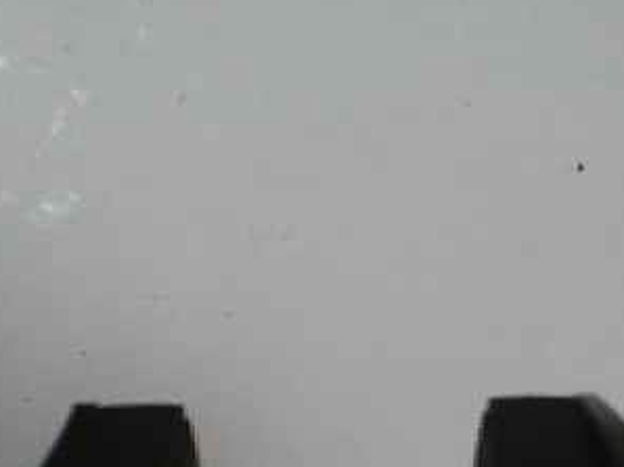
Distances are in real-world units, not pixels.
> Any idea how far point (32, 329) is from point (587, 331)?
Roughly 18.7 centimetres in a straight line.
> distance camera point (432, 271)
About 35.8 centimetres from the camera.
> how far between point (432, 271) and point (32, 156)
It's about 14.2 centimetres.
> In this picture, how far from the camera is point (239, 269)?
Point (239, 269) sits about 34.6 centimetres away.
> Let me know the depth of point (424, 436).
Approximately 33.5 centimetres.
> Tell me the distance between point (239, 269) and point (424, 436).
They're about 8.1 centimetres apart.
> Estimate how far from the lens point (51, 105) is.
The camera is 35.6 centimetres from point (51, 105).
